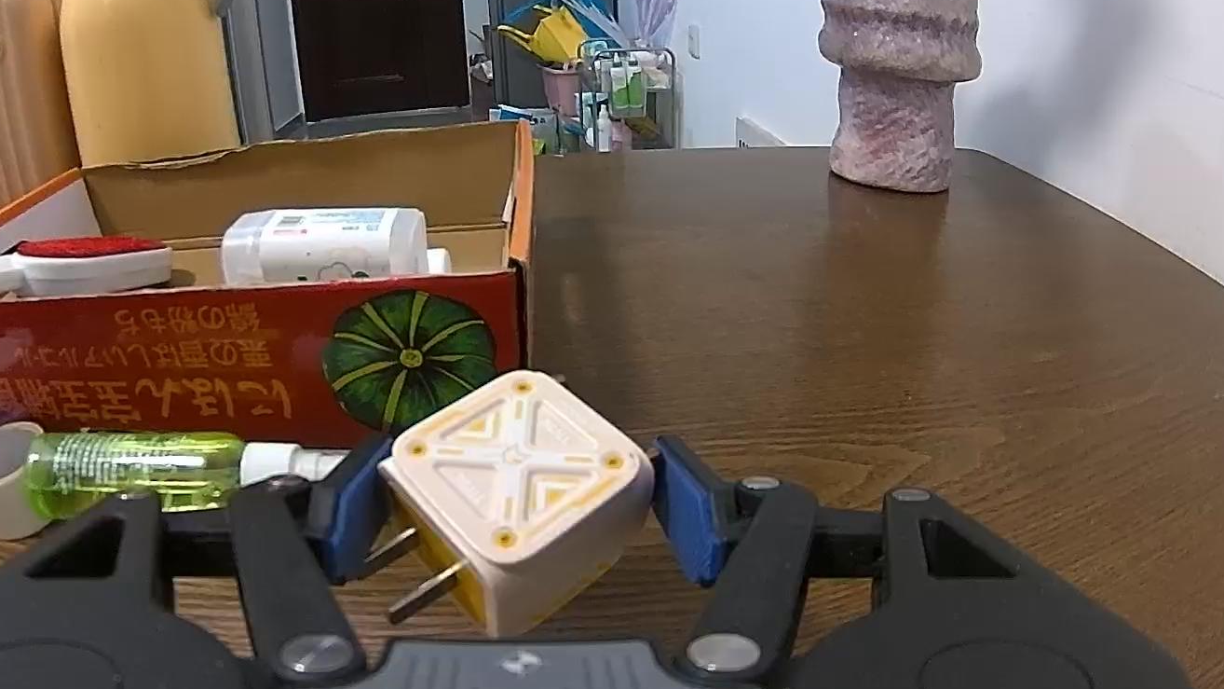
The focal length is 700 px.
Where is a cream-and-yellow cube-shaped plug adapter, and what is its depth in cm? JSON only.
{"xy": [518, 486], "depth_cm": 11.6}
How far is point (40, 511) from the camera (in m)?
0.194
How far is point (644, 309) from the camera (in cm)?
33.8
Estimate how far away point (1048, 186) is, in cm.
50.2
